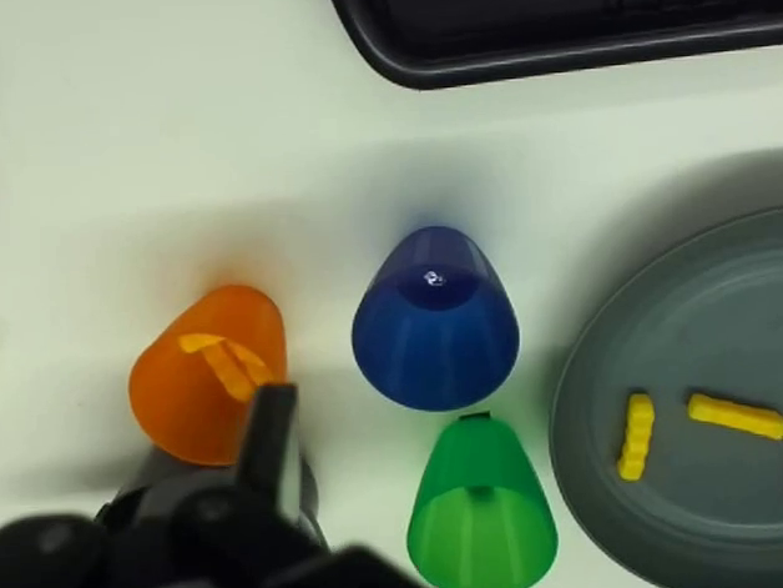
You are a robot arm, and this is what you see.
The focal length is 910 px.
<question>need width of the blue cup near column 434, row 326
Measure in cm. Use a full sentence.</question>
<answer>The blue cup near column 434, row 326 is approximately 8.0 cm in width.</answer>
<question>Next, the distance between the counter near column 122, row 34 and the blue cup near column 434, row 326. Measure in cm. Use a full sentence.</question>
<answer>A string stretched from the counter near column 122, row 34 to the blue cup near column 434, row 326 would measure 21.8 cm.</answer>
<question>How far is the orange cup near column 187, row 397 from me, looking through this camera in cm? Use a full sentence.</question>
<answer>The orange cup near column 187, row 397 is at a depth of 48.9 cm.</answer>
